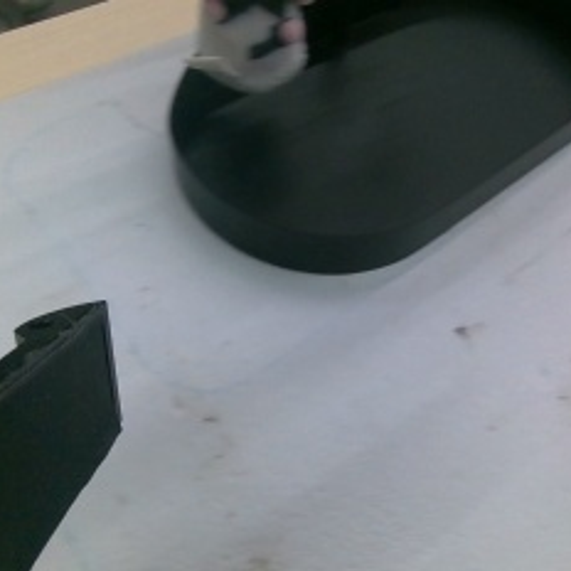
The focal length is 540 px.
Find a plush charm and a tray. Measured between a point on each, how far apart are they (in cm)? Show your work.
Plush charm: pixel (249, 55), depth ≈ 22.9 cm
Tray: pixel (340, 166), depth ≈ 28.2 cm
Offset in the image plane ≈ 5.4 cm
Depth offset = 28.2 − 22.9 = 5.3 cm
Straight-line distance = √(offset in the image plane² + depth offset²) = √(5.4² + 5.3²) = 7.6 cm
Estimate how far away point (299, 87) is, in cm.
31.0
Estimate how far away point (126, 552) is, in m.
0.180
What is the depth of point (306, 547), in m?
0.187
